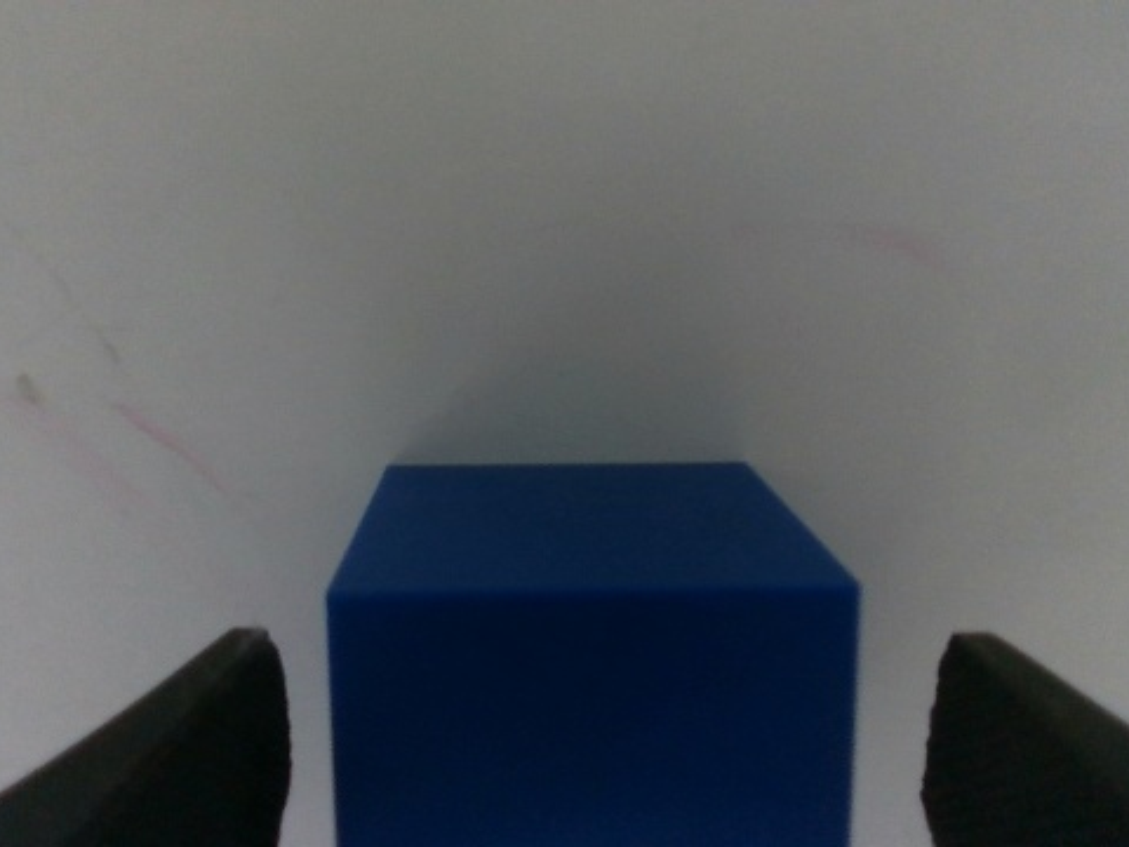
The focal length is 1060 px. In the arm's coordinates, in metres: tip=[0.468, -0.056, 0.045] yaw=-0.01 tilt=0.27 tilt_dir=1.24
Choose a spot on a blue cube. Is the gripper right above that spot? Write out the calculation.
Blue cube: pixel (591, 648)
Spot straight below the gripper: (605, 715)
Gap right in the image ≈ -0.003 m
Gap up in the image ≈ 0.012 m
Image right, in the arm's axes = (cos(yaw), sin(yaw)) = (cos(-0.01), sin(-0.01)) = (1.000, -0.010)
Image up, in the arm's axes = (-sin(yaw), cos(yaw)) = (0.010, 1.000)
Move = gap right × image right + gap up × image up = -0.003 × (1.000, -0.010) + 0.012 × (0.010, 1.000) = (-0.003, 0.012) m
Goal = tip + move = (0.468, -0.056) + (-0.003, 0.012) = (0.465, -0.044) m
Length of the move = √((-0.003)² + 0.012²) = 0.012 m
Lined up (within 0.02 m)? 0.012 < 0.02, so yes
